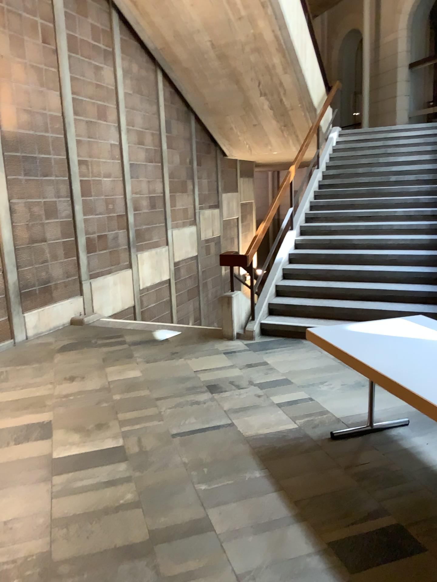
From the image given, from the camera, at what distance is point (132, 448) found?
3092 millimetres

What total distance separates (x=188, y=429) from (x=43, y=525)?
3.74ft

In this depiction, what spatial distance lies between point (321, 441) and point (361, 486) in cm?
50

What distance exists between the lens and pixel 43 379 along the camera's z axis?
14.0ft

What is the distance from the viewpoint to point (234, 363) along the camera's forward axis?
177 inches

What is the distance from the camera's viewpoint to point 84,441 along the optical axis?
320 cm

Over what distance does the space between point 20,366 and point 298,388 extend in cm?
265

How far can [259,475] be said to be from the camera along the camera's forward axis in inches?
108

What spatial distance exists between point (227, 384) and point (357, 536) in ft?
6.27

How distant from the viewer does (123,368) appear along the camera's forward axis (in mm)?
4457

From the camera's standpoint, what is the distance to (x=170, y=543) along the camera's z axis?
7.35 feet

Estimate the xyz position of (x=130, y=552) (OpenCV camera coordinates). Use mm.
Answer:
(-399, 1218, 2193)

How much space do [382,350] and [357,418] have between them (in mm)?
975

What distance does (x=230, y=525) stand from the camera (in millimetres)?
2344

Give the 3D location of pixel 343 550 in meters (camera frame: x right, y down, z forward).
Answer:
(0.57, 1.19, 2.17)

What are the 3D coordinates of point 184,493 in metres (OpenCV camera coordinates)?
(-0.18, 1.13, 2.61)

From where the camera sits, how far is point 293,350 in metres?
4.84
